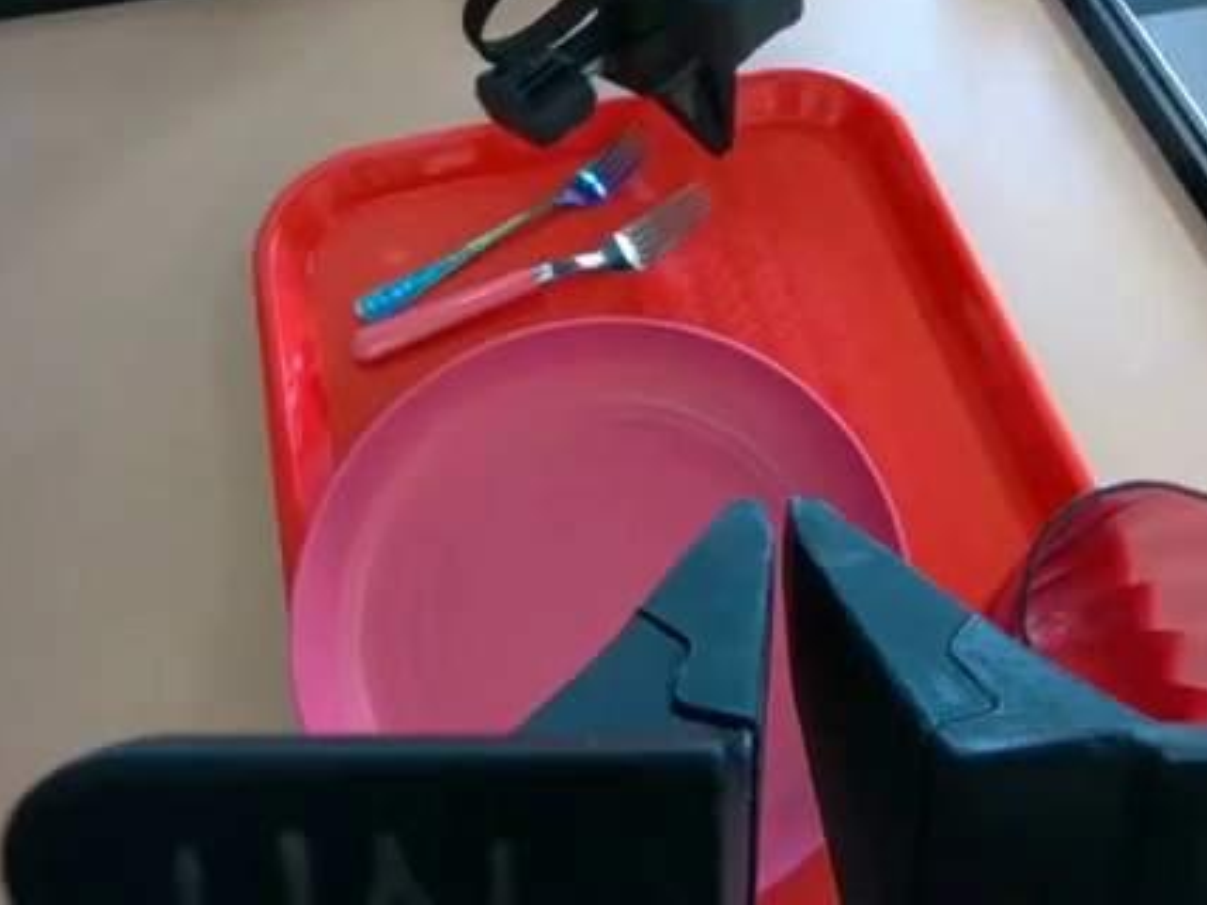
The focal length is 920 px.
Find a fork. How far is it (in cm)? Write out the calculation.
Location: (638, 243)
Edge pixels: (362, 359), (706, 210)
Apparent size = sqrt((706 - 362)^2 + (359 - 210)^2) = 375 px
Real size: about 19.7 cm
Depth = focal length * real size / apparent size = 920 * 19.7 / 375 = 48.3 cm
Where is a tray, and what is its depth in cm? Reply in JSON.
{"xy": [827, 272], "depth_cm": 49.3}
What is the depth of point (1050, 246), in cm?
50.8
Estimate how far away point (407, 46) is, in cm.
56.2
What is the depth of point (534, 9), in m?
0.58
